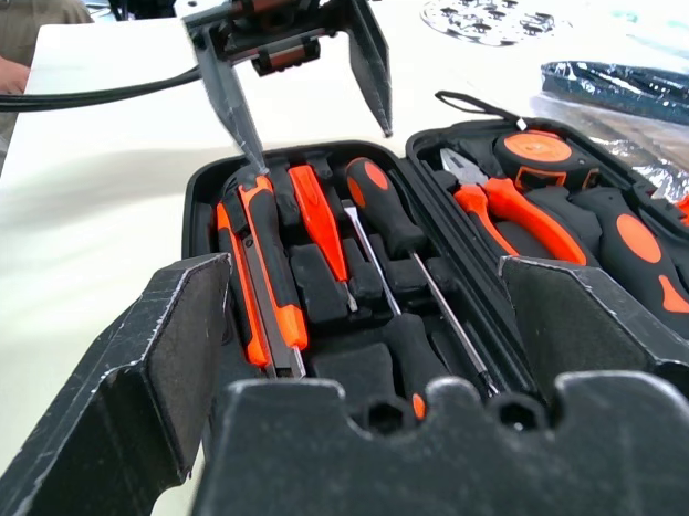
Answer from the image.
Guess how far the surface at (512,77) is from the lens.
18.4in.
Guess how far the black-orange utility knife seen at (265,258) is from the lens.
9.0in.
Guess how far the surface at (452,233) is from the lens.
9.8in.
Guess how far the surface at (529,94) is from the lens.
17.1in.
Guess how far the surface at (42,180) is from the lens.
12.5in.
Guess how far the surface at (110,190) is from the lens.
12.3in.
